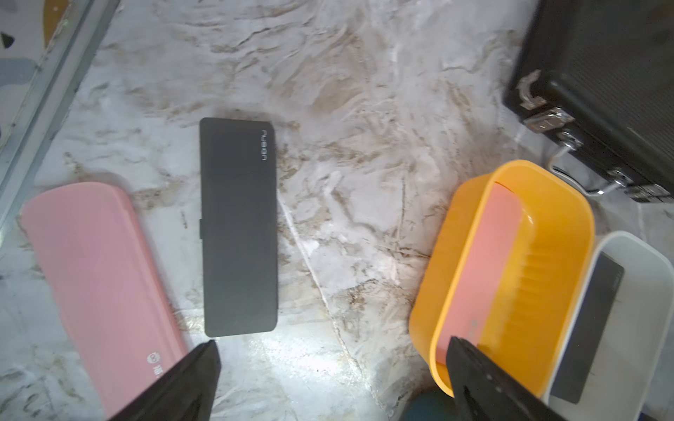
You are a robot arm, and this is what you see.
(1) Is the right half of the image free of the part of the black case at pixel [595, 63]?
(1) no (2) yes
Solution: (1)
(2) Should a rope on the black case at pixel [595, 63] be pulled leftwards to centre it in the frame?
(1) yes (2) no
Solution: (1)
